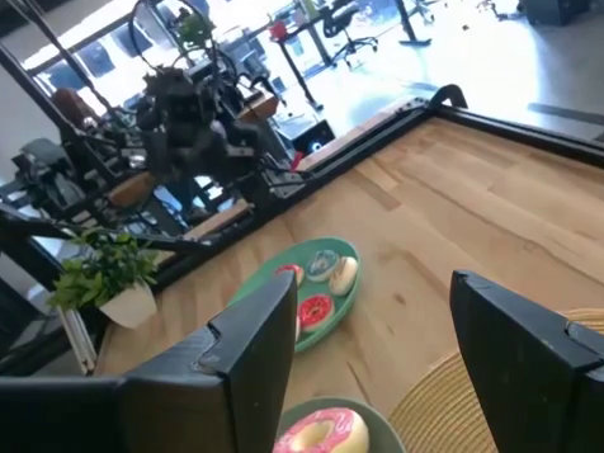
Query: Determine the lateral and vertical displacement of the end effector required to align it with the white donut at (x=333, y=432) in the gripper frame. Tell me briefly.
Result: Move the gripper 19 millimeters left and 204 millimeters down.
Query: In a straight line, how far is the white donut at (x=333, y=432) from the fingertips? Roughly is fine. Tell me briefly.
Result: The white donut at (x=333, y=432) is 249 millimeters away.
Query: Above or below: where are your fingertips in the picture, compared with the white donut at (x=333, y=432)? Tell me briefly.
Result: In the picture, the fingertips are above the white donut at (x=333, y=432).
